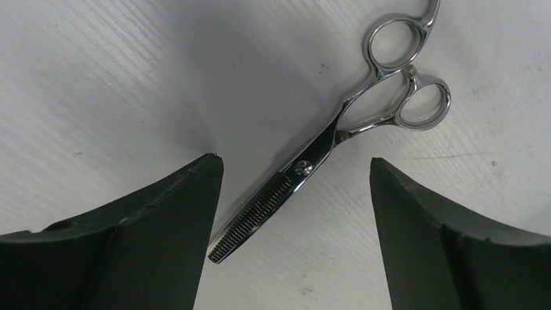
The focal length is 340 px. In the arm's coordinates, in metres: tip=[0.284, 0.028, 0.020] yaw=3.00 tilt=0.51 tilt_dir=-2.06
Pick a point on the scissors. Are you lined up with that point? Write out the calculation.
Scissors: pixel (285, 183)
Going straight down, the gripper lands at: (289, 149)
Gap right in the picture ≈ -0.003 m
Gap up in the picture ≈ -0.016 m
Picture right, in the arm's axes = (cos(yaw), sin(yaw)) = (cos(3.00), sin(3.00)) = (-0.990, 0.141)
Picture up, in the arm's axes = (-sin(yaw), cos(yaw)) = (-0.141, -0.990)
Move = gap right × picture right + gap up × picture up = -0.003 × (-0.990, 0.141) + (-0.016) × (-0.141, -0.990) = (0.005, 0.015) m
Goal = tip + move = (0.284, 0.028) + (0.005, 0.015) = (0.289, 0.043) m
Length of the move = √(0.005² + 0.015²) = 0.016 m
Lined up (within 0.02 m)? 0.016 < 0.02, so yes
